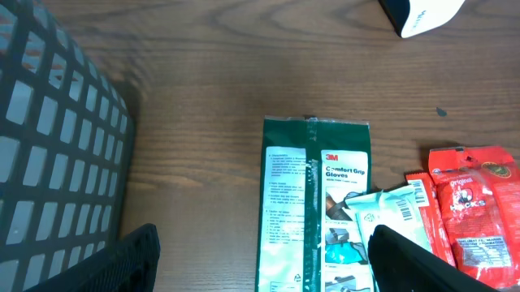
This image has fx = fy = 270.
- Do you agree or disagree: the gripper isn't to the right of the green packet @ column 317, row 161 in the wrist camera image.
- Agree.
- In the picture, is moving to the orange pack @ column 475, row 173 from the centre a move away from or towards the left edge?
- Away from.
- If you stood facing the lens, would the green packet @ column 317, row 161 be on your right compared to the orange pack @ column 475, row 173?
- Yes.
